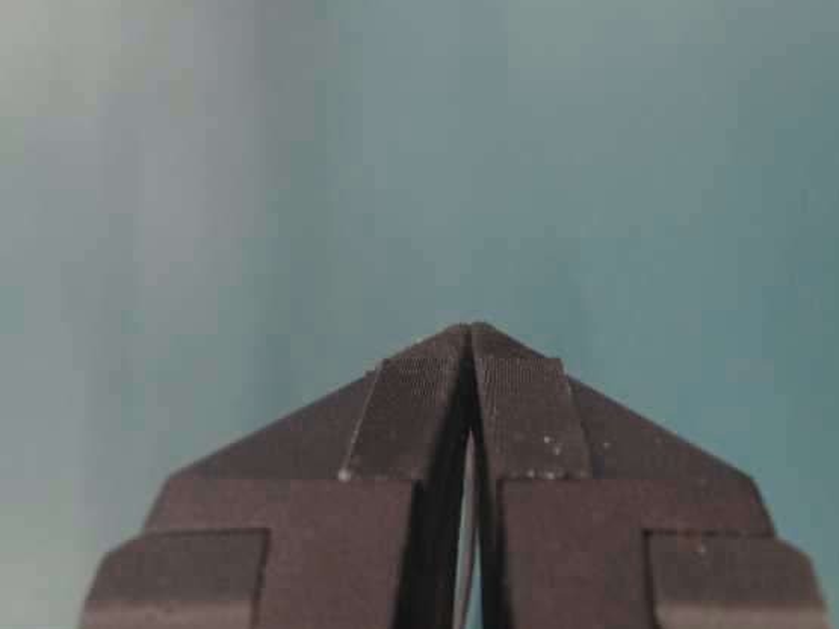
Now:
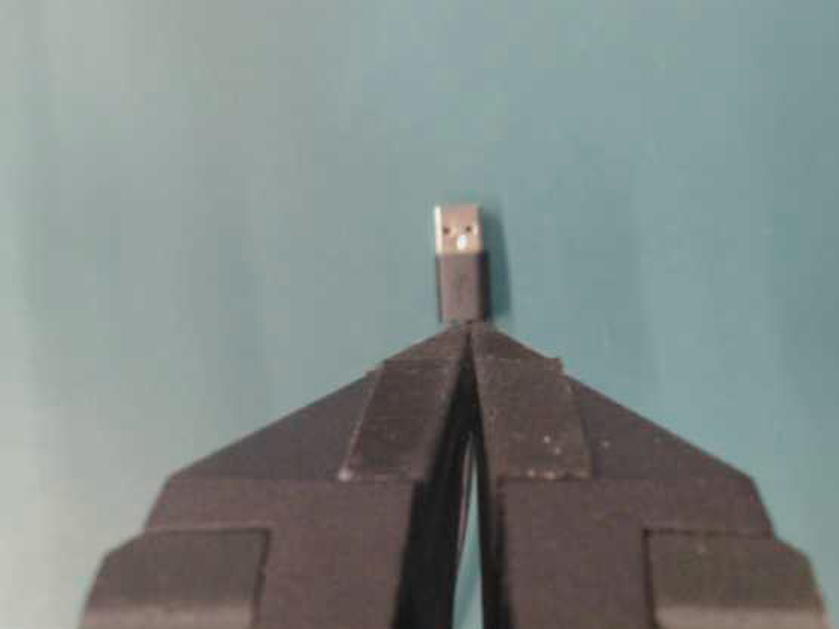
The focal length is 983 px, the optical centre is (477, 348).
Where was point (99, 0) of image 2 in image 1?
[184, 169]
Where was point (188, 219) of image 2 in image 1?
[239, 352]
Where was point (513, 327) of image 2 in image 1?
hidden
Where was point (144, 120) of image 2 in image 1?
[210, 267]
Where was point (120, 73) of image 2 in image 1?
[194, 228]
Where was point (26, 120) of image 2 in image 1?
[110, 260]
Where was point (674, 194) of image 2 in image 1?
[649, 358]
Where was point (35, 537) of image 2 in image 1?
[71, 620]
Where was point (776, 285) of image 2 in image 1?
[731, 438]
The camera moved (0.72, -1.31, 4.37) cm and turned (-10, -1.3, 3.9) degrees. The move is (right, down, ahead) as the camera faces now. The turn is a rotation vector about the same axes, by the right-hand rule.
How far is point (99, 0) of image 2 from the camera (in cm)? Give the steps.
Match in image 1: (184, 169)
Lens distortion: small
With the camera's turn undone = (184, 169) rotated by (10, 1.3, -3.9) degrees = (177, 7)
Shift in x = 177 − 99 = 78 px
Pixels from centre = 177 − 477 = -300 px
Depth = (focal length × move right − pixels from centre × move ahead) / shift = (983 × 0.72 − (-300) × 4.37) / 78 = (707.76 − (-1311)) / 78 = 2018.76 / 78 = 25.9 cm
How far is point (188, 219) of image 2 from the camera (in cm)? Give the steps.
Match in image 1: (239, 352)
Lens distortion: small
With the camera's turn undone = (239, 352) rotated by (10, 1.3, -3.9) degrees = (254, 195)
Shift in x = 254 − 188 = 66 px
Pixels from centre = 254 − 477 = -223 px
Depth = (focal length × move right − pixels from centre × move ahead) / shift = (983 × 0.72 − (-223) × 4.37) / 66 = (707.76 − (-974.51)) / 66 = 1682.27 / 66 = 25.5 cm
